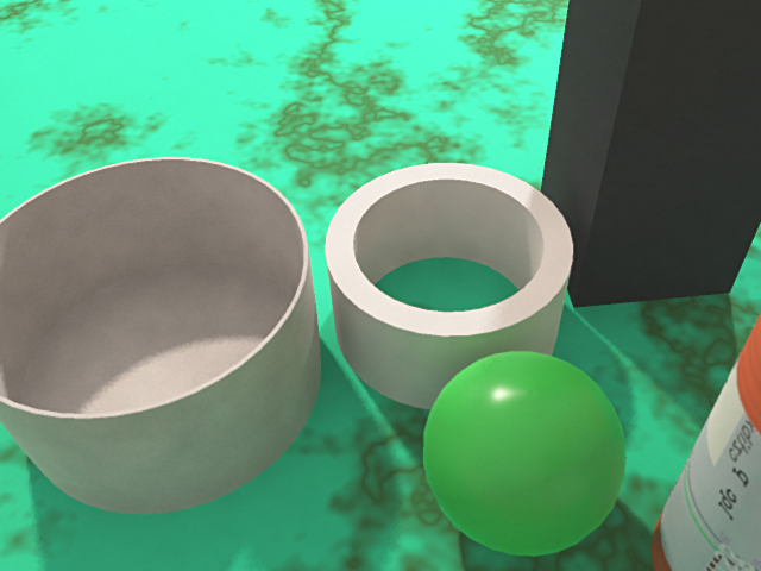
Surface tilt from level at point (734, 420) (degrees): 90
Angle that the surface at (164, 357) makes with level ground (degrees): 0
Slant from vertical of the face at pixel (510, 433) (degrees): 67
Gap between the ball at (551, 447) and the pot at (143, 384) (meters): 0.05
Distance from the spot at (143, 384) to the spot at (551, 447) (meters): 0.17
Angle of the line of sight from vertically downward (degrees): 43
